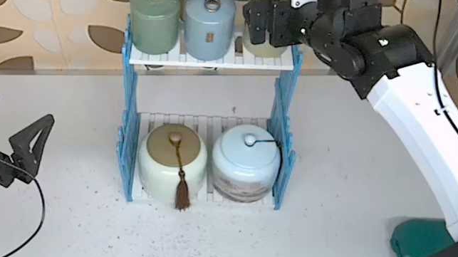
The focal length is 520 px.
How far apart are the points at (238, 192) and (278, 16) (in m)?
0.352
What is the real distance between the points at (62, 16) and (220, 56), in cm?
42.9
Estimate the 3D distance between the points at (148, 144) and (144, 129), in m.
0.150
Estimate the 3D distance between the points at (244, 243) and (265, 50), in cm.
35.3
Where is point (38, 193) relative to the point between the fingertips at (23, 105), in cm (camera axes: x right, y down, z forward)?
4.6, 10.1, -12.6
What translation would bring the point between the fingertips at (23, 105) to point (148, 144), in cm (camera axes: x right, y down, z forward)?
16.4, 6.2, 25.7
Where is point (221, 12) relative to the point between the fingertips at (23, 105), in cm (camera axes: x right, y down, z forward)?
27.8, -14.8, 11.3
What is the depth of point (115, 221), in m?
0.993
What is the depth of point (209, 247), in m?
0.954
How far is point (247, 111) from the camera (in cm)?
115.2
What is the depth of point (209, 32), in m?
0.815
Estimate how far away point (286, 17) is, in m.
0.721
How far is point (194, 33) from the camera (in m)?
0.824
